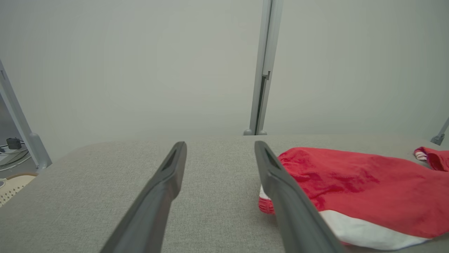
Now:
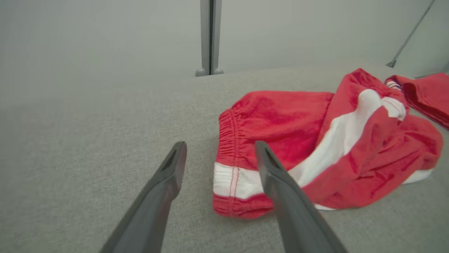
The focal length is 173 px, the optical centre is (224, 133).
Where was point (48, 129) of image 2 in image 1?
[157, 156]
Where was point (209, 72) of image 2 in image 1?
[255, 133]
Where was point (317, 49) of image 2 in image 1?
[354, 121]
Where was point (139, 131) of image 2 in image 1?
[213, 165]
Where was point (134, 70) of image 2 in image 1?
[198, 126]
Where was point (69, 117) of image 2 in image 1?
[168, 151]
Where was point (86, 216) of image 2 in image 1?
[185, 207]
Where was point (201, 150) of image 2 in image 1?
[254, 182]
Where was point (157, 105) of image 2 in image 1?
[223, 151]
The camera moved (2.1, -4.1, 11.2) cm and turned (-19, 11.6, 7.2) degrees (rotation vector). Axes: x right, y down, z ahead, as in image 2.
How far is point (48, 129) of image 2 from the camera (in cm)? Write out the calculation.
Match in image 1: (157, 156)
Lens distortion: too large to triangulate
Depth by eye ≈ 22.6 cm
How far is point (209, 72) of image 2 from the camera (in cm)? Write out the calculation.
Match in image 1: (255, 133)
Lens distortion: small
Without the rotation = (255, 133) rotated by (19, -11.6, -7.2) degrees = (216, 72)
Disparity in x = 216 - 209 = 7 px, too small to triangulate
Depth by eye ≈ 69.6 cm
